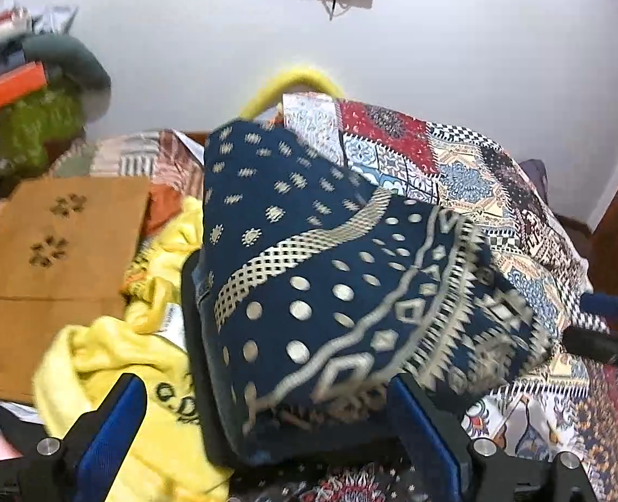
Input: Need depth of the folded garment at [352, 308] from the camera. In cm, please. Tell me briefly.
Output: From the viewpoint of this photo, the folded garment at [352, 308] is 14.2 centimeters away.
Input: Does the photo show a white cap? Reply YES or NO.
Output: NO
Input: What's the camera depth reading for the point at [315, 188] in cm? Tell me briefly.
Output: The point at [315, 188] lies at roughly 21.7 centimeters from the camera.
